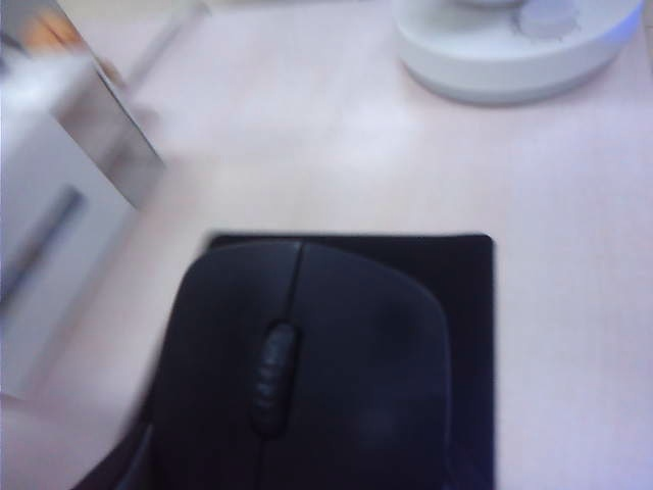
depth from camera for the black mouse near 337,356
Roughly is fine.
about 74 mm
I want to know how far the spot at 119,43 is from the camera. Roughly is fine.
about 598 mm
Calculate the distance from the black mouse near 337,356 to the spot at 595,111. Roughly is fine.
about 359 mm
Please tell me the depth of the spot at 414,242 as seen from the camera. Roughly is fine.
about 319 mm
